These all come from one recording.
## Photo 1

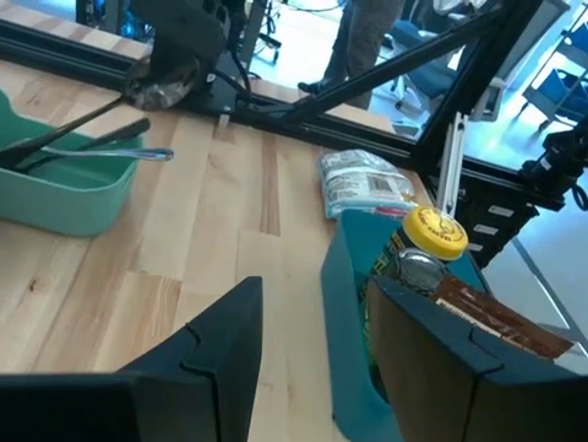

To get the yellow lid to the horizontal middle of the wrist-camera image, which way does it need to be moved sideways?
Left
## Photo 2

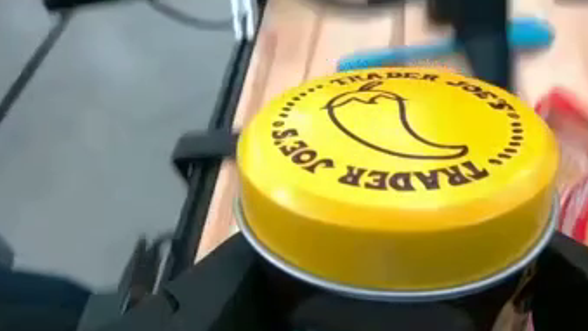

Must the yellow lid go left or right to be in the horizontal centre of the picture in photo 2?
Left
